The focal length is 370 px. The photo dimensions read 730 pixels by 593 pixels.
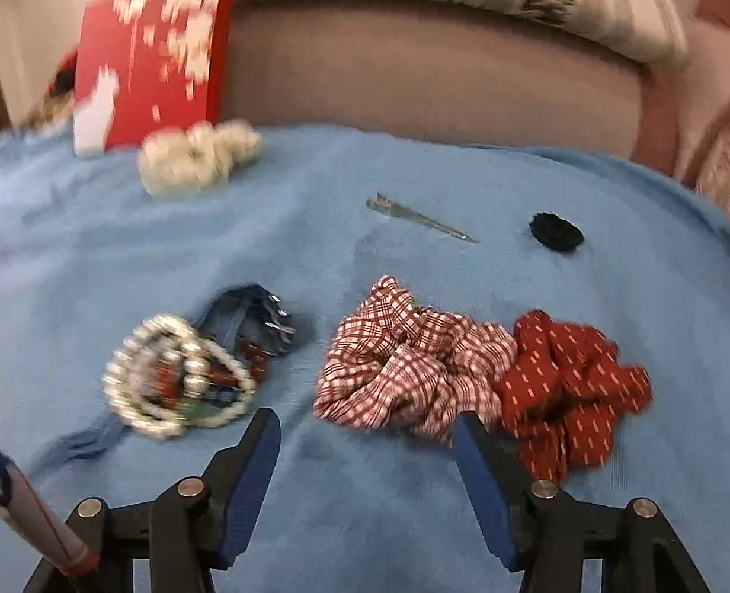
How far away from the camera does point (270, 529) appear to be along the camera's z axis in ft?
0.40

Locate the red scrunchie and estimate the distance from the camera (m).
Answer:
(573,386), 0.127 m

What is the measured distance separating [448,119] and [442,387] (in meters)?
0.37

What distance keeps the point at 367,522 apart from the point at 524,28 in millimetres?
494

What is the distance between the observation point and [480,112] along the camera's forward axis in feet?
1.26

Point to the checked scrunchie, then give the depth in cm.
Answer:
(406,368), 13.8 cm

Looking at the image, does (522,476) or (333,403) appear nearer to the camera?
(522,476)

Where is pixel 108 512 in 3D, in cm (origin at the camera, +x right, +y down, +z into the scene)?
(-6.0, 4.9, 5.8)

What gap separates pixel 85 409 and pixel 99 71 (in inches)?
16.83

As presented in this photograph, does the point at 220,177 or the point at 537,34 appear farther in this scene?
the point at 537,34

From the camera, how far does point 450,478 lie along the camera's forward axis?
0.14 metres

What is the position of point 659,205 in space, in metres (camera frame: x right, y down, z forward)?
(0.352, -0.117, 0.323)

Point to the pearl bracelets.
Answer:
[175,375]

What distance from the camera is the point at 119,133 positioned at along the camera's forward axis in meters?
0.35

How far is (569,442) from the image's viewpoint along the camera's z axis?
0.13 meters

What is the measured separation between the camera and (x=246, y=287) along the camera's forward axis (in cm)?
18.1

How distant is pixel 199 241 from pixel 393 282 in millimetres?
150

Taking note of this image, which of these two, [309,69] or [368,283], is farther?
[309,69]

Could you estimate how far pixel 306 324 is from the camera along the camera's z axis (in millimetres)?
190

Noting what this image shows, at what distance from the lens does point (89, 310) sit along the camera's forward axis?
0.19 m
